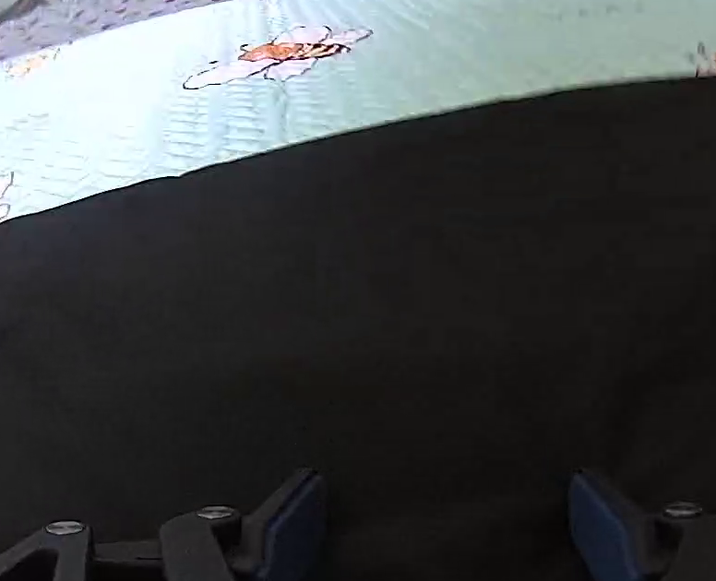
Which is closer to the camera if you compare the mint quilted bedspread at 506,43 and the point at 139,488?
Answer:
The point at 139,488
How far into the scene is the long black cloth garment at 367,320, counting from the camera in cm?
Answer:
About 21.0 cm
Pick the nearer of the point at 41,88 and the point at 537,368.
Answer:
The point at 537,368
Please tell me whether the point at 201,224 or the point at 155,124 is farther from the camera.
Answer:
The point at 155,124
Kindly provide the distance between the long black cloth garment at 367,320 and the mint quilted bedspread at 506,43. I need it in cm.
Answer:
About 37.9 cm
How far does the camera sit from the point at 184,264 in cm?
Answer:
About 25.0 cm
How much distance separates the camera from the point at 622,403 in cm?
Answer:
About 16.7 cm
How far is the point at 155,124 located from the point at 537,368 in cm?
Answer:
About 37.2 cm
